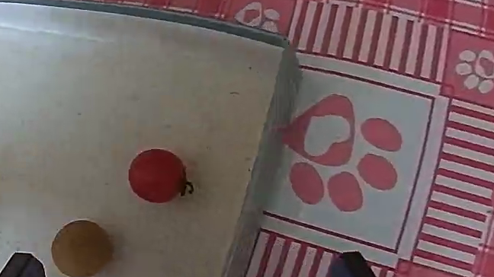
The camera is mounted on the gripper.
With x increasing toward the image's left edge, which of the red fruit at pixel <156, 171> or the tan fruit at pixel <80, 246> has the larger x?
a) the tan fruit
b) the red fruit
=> a)
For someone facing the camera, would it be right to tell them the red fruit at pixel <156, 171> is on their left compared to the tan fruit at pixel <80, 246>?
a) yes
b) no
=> a)
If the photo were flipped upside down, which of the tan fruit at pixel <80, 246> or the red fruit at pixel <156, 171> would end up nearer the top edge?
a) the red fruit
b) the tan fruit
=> b)
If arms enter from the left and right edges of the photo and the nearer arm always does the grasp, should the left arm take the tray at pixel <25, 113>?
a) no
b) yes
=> b)
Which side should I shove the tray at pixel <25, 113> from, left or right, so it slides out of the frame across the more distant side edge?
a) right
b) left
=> b)
